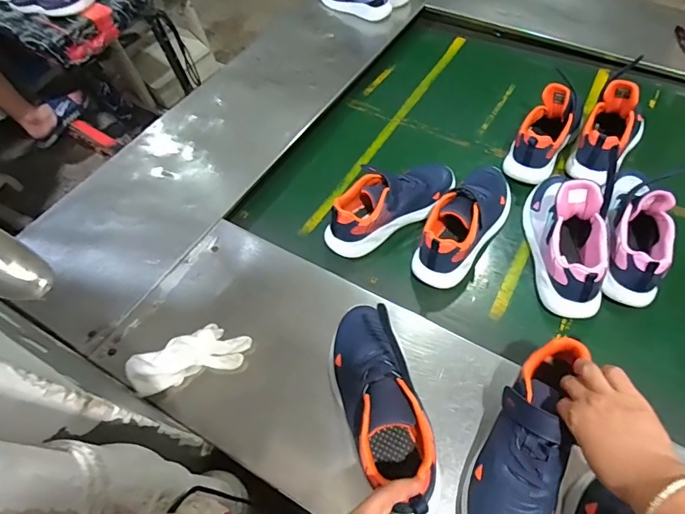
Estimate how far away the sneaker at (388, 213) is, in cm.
71.5
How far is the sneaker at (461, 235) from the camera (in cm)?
68.5
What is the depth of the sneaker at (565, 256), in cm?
64.8
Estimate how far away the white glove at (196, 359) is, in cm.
55.2
